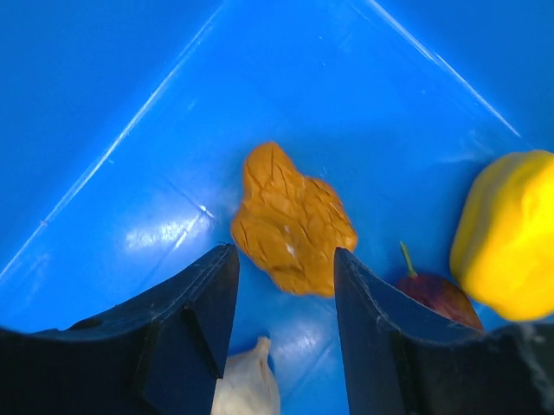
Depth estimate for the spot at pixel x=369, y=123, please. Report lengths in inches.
8.9 inches.
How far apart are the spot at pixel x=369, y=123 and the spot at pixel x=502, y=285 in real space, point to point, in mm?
116 millimeters.
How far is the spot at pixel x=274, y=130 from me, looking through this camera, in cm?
22.2 centimeters.
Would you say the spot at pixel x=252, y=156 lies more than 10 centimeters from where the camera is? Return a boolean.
True
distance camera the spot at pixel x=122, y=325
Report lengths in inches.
2.9 inches.
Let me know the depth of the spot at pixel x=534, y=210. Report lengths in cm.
17.0 centimeters.
